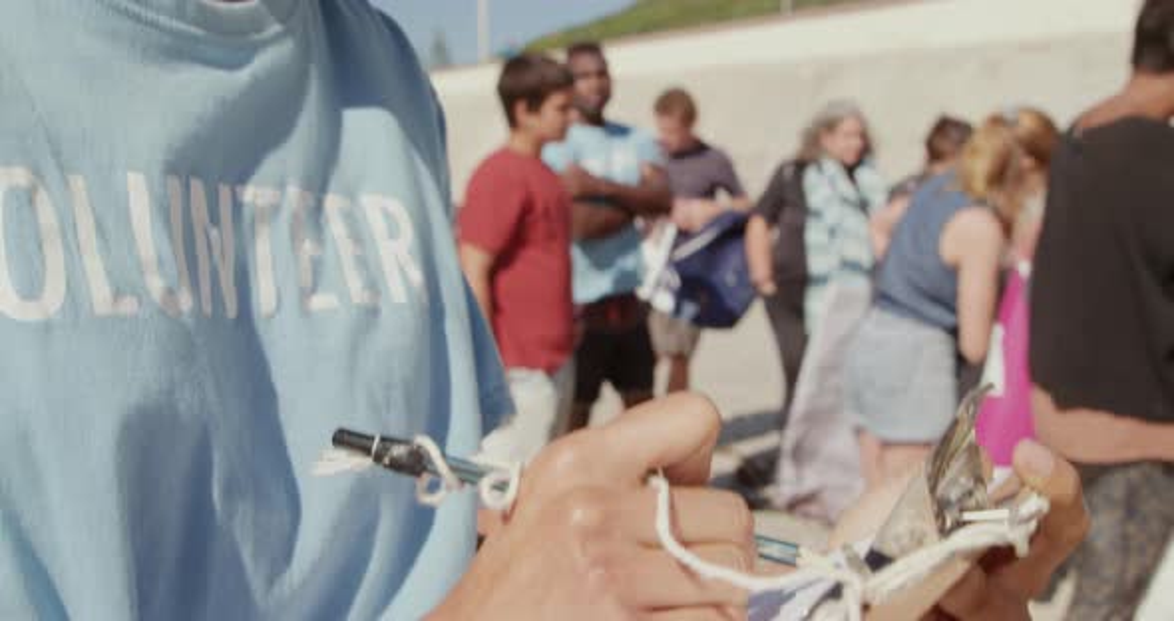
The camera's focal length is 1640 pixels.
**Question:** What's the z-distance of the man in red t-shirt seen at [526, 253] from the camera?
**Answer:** 15.4 ft.

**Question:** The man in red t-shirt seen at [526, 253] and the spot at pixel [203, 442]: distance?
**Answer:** 7.8 ft.

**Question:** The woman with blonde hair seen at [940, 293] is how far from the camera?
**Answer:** 15.6 ft.

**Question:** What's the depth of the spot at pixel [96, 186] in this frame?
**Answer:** 7.7 ft.

